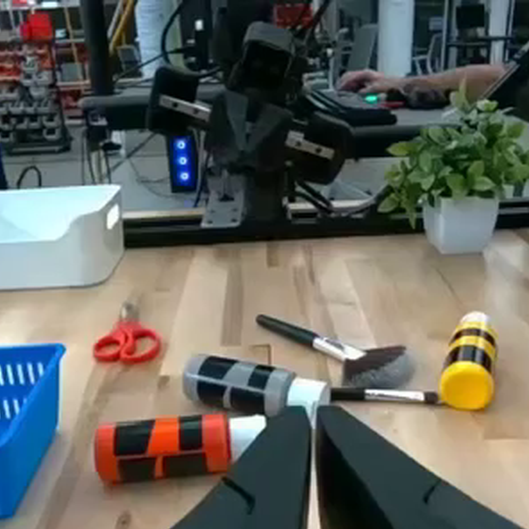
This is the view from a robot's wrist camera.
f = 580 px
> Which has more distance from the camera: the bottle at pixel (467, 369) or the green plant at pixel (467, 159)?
the green plant
